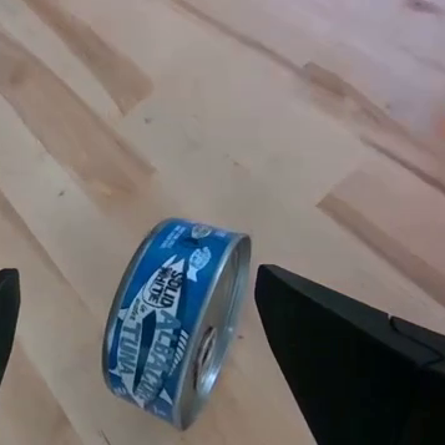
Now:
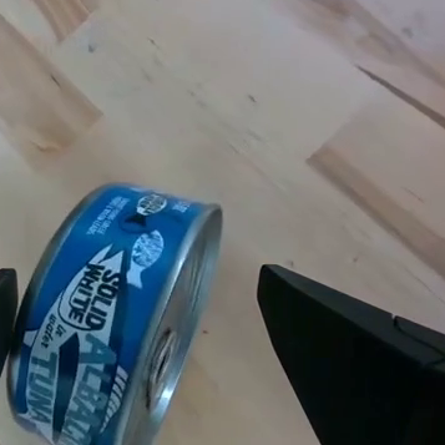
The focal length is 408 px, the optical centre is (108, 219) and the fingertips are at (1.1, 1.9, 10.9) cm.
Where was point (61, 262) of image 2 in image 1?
[144, 265]
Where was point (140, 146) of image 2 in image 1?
[186, 193]
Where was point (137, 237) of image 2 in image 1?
[193, 251]
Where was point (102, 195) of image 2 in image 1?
[167, 225]
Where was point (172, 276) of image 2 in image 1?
[217, 274]
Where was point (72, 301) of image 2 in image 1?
[151, 289]
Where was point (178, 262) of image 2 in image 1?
[220, 267]
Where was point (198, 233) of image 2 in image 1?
[233, 250]
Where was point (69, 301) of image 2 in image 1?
[149, 289]
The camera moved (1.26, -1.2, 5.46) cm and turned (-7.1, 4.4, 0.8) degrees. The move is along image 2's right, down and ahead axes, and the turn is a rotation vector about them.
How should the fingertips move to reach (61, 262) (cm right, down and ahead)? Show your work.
Match in image 1: (144, 265)
Lens distortion: small
Corrected for the turn = (144, 265) rotated by (7.1, -4.4, -0.8) degrees = (113, 214)
Parallax in x = 113 − 61 = 52 px
Pixels from centre = 113 − 108 = 5 px
Depth = (focal length × move right − pixels from centre × move ahead) / parallax = (408 × 1.26 − 5 × 5.46) / 52 = (514.08 − 27.3) / 52 = 486.78 / 52 = 9.4 cm
Right of the camera = (x − centre x) × depth / focal length = (61 − 108) × 9.4 / 408 = -1.1 cm
Down from the camera = (y − centre y) × depth / focal length = (262 − 219) × 9.4 / 408 = 1.0 cm
From the fingertips = (right, down, depth) − fingertips = (-1.1, 1.0, 9.4) − (1.1, 1.9, 10.9) = (-2.2, -0.9, -1.5) cm
Between the fingers? maybe
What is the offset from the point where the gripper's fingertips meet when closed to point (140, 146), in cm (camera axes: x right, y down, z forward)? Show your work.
Match in image 1: (186, 193)
Lens distortion: small
Corrected for the turn = (186, 193) rotated by (7.1, -4.4, -0.8) degrees = (154, 141)
Parallax in x = 154 − 140 = 14 px
Pixels from centre = 154 − 108 = 46 px
Depth = (focal length × move right − pixels from centre × move ahead) / parallax = (408 × 1.26 − 46 × 5.46) / 14 = (514.08 − 251.16) / 14 = 262.92 / 14 = 18.8 cm
Right of the camera = (x − centre x) × depth / focal length = (140 − 108) × 18.8 / 408 = 1.5 cm
Down from the camera = (y − centre y) × depth / focal length = (146 − 219) × 18.8 / 408 = -3.4 cm
From the fingertips = (right, down, depth) − fingertips = (1.5, -3.4, 18.8) − (1.1, 1.9, 10.9) = (0.4, -5.3, 7.9) cm
Between the fingers? no
